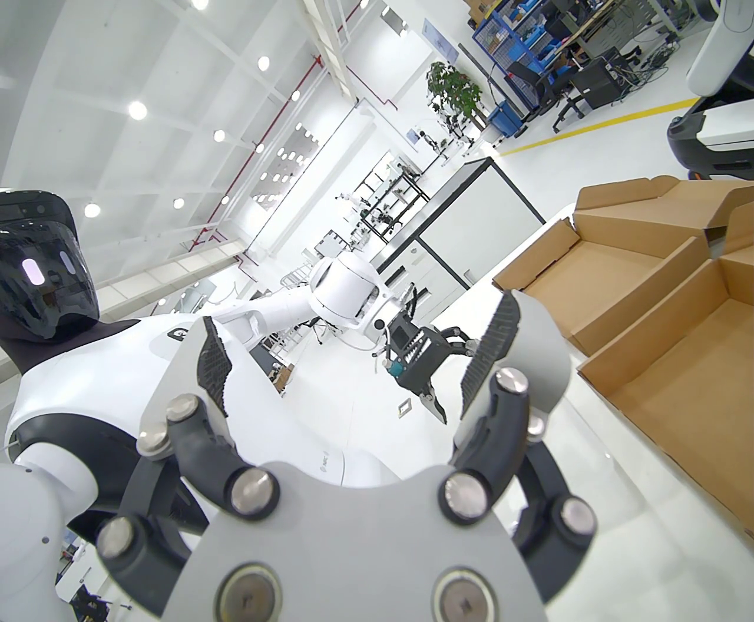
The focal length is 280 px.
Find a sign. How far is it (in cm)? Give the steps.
Pixel: (439, 37)
Edge pixels: (423, 24), (456, 60)
Size in pixels = √((456 − 423)² + (60 − 24)²) = 49 px
Real size ≈ 72.0 cm
Depth = focal length × real size ÷ size in pixels = 280 × 72.0 ÷ 49 = 411.4 cm
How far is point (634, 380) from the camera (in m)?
0.344
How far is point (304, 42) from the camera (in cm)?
452.8
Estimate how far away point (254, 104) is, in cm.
468.7
